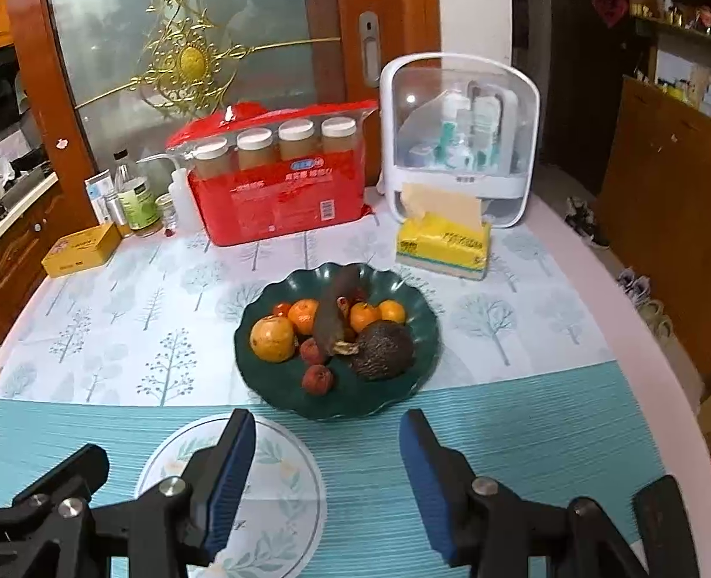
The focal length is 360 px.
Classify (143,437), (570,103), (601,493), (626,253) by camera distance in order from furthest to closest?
(570,103) → (626,253) → (143,437) → (601,493)

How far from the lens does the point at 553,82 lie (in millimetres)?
2335

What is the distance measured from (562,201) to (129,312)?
2665mm

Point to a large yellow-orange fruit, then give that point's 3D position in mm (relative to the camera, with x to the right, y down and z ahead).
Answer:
(272, 338), at (-90, 53, 378)

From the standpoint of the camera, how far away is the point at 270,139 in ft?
1.654

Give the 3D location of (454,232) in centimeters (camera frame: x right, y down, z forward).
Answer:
(14.4, -8.3, 50.1)

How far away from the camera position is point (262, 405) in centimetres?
36.8

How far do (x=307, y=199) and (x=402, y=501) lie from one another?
0.469 m

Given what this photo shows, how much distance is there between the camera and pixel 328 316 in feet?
1.254

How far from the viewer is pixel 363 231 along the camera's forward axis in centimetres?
61.9

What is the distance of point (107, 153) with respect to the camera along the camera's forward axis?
64.0cm

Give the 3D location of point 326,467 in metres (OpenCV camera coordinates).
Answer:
(-0.026, 0.171, 0.312)

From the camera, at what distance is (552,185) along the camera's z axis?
8.098 feet

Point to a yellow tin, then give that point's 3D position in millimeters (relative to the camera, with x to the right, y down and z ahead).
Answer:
(83, 250), at (-555, -95, 580)

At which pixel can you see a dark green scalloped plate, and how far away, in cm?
(420, 343), 40.2 cm

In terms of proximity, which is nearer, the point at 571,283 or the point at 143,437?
the point at 143,437

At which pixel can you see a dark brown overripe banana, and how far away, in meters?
(333, 316), 0.381 meters

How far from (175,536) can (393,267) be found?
0.502 metres

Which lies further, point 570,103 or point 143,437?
point 570,103

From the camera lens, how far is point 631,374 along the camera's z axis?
14.37 inches

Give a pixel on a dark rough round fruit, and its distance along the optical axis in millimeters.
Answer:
(383, 357), 353 millimeters

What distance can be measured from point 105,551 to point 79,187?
91.8cm

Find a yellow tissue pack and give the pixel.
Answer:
(446, 243)
